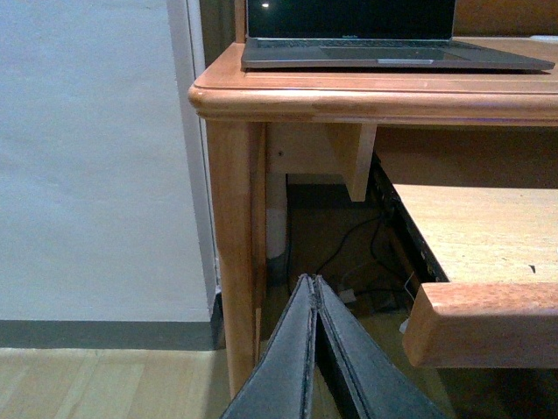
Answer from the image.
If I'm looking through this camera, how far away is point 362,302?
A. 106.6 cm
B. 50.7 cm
A
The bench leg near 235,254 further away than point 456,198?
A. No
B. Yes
B
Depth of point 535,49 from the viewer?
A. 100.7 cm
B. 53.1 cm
B
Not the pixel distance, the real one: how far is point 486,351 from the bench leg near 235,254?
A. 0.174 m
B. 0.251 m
B
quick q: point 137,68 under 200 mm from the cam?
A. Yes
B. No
B
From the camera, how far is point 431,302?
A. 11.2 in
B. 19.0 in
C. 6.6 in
C
